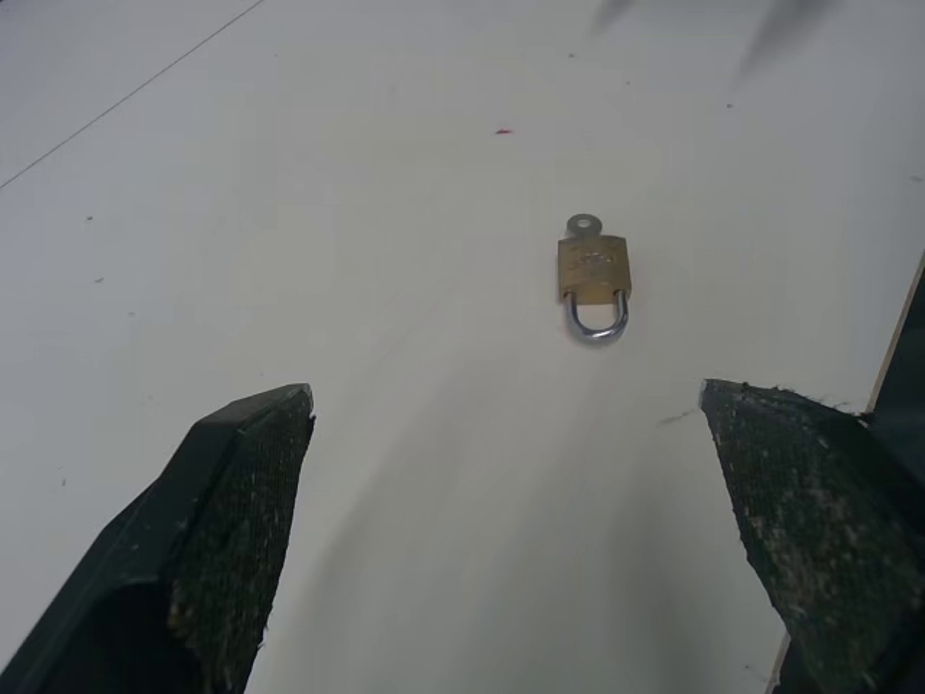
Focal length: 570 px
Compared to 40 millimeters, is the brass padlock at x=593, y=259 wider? No
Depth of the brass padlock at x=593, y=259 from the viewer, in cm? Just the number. 18.9
